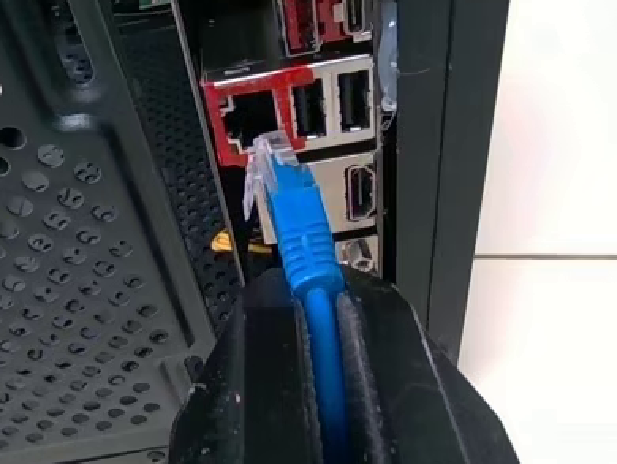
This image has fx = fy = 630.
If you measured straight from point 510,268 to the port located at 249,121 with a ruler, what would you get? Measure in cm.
The distance from point 510,268 to the port located at 249,121 is 13.3 centimetres.
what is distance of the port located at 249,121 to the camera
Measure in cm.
The port located at 249,121 has a depth from the camera of 12.6 centimetres.
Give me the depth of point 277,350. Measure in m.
In camera coordinates, point 277,350 has a depth of 0.070 metres.
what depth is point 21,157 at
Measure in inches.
Point 21,157 has a depth from the camera of 4.4 inches.
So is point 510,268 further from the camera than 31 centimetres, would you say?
no
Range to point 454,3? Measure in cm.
The estimated depth of point 454,3 from the camera is 11.3 centimetres.
